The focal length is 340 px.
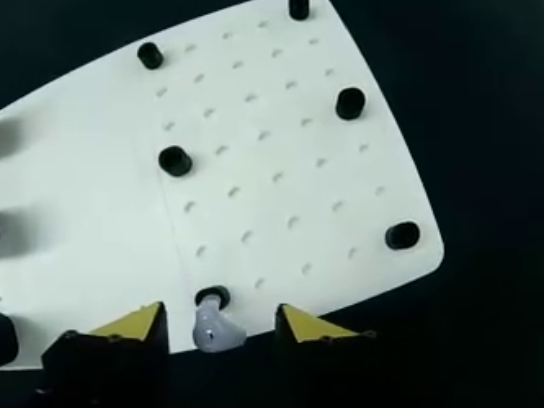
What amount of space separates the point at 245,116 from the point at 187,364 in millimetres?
118

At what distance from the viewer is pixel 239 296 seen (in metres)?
0.141

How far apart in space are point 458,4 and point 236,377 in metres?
0.246

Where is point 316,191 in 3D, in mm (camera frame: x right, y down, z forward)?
(19, -5, 147)

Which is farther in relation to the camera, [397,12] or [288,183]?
[397,12]

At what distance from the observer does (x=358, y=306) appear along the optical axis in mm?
144

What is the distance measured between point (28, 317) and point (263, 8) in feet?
0.688

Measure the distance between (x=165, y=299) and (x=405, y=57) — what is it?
17.0 cm

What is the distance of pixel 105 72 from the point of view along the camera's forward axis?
0.531ft

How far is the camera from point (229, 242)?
14.5 cm

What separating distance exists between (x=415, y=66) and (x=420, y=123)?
34 mm

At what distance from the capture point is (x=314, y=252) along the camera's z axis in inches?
5.63

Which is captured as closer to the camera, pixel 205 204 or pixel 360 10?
pixel 205 204

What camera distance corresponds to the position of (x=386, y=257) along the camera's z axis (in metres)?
0.142

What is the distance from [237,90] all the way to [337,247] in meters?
0.085

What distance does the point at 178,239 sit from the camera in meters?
0.146

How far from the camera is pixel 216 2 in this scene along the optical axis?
0.578 ft

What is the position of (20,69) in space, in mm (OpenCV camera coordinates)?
(-172, -92, 178)

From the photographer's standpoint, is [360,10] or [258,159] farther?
[360,10]

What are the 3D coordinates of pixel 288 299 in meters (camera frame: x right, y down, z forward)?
(0.007, 0.040, 0.141)

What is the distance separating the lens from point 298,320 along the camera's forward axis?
0.099 metres
